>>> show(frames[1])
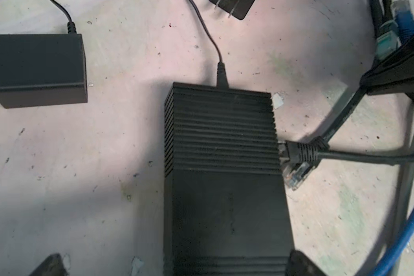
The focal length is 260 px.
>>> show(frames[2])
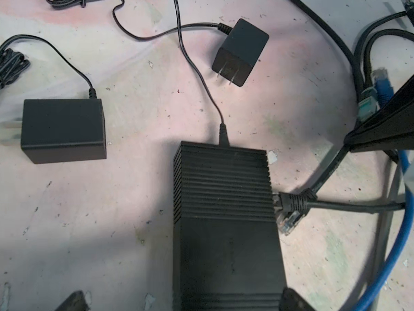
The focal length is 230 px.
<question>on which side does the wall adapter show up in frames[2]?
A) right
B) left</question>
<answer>B) left</answer>
